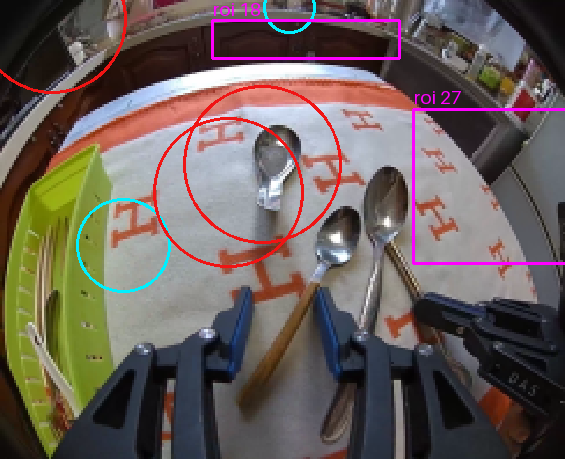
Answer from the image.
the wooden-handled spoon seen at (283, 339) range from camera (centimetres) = 12
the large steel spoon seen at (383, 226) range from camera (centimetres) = 15
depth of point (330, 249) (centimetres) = 14
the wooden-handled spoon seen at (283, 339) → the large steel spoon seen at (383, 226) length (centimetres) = 10
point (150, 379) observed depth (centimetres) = 5
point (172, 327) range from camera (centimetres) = 12
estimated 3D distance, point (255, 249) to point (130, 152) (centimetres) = 18
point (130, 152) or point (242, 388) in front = point (242, 388)
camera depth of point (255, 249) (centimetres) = 14
